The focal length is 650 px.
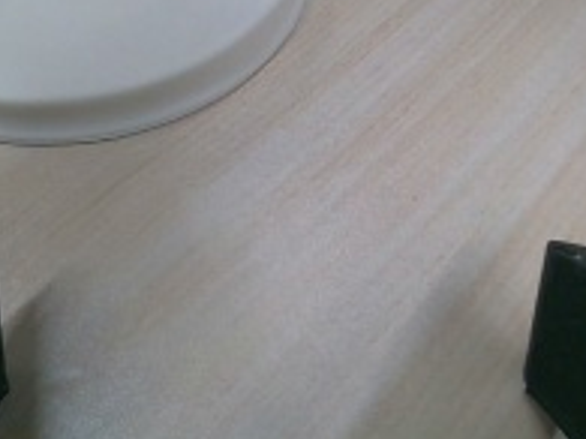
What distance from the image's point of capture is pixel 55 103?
12.5 cm

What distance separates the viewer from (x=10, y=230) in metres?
0.120

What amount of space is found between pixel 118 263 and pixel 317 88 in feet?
0.195

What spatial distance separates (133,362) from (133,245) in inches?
0.91

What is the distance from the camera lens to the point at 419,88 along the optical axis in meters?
0.150

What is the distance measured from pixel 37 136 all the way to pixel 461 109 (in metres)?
0.091

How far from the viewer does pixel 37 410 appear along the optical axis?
104 mm

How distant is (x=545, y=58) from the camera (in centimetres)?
15.9

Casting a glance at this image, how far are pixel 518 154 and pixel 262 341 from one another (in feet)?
0.225

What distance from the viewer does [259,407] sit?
110mm

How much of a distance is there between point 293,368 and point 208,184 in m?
0.040

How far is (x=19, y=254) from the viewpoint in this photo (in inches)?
4.63

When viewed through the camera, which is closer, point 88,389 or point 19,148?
point 88,389

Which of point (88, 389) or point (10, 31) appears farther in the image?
point (10, 31)

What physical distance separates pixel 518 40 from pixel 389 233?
63 millimetres

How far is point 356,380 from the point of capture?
11.5 centimetres

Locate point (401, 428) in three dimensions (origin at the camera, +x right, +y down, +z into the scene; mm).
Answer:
(18, 35, 112)

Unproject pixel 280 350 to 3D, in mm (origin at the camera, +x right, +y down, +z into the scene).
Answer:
(-3, 23, 116)

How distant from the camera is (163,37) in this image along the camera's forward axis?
137 millimetres

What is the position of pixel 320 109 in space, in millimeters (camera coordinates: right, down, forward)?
(5, -24, 144)
